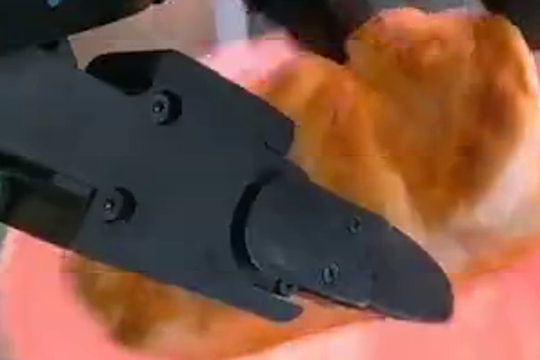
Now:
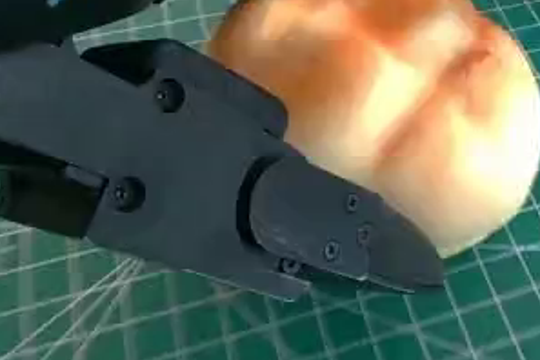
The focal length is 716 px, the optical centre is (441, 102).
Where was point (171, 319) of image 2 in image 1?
out of view
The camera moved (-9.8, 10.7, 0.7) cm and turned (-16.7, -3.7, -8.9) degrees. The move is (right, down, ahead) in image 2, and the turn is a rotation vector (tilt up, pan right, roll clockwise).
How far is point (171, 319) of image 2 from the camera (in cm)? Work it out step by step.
In image 1: out of view, so can't triangulate
Depth by eye ≈ 15.0 cm
